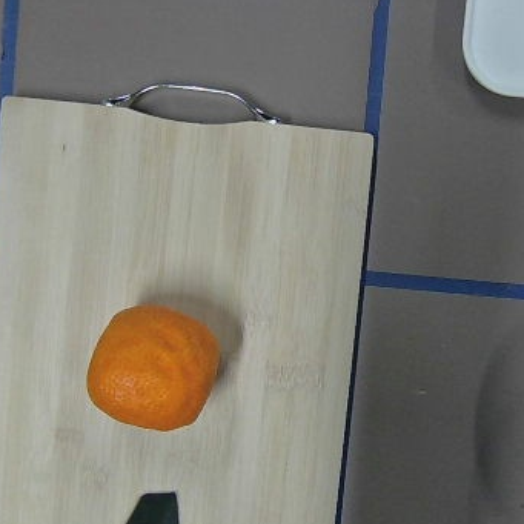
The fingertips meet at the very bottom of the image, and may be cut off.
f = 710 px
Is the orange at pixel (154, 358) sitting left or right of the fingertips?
left
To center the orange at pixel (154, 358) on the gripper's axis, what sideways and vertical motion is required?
left 117 mm, down 30 mm
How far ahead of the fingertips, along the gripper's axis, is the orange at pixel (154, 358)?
approximately 244 mm
